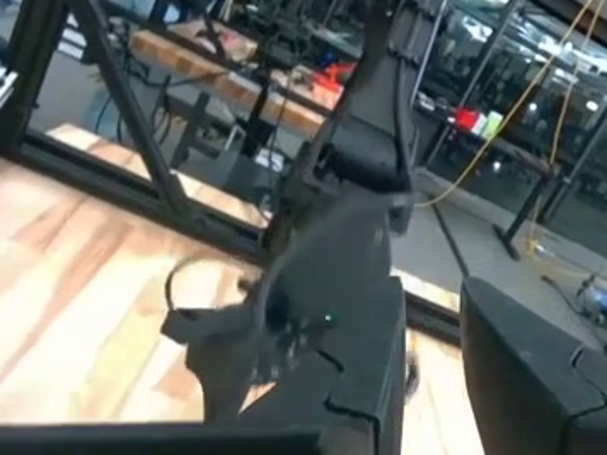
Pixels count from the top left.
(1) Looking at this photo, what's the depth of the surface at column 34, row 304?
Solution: I'd say 0.531 m.
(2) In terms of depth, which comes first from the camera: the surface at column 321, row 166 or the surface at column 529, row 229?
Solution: The surface at column 321, row 166, it seems.
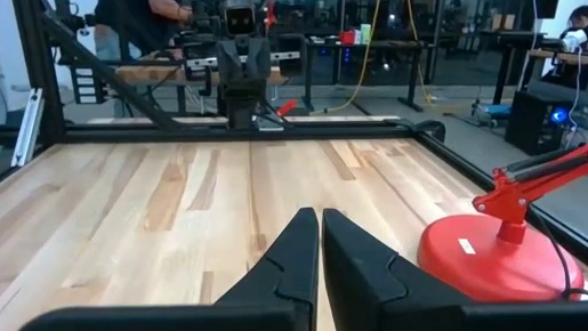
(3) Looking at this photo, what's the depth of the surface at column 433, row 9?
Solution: I'd say 4.597 m.
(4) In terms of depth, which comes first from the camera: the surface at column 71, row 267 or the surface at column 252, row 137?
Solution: The surface at column 71, row 267, it seems.
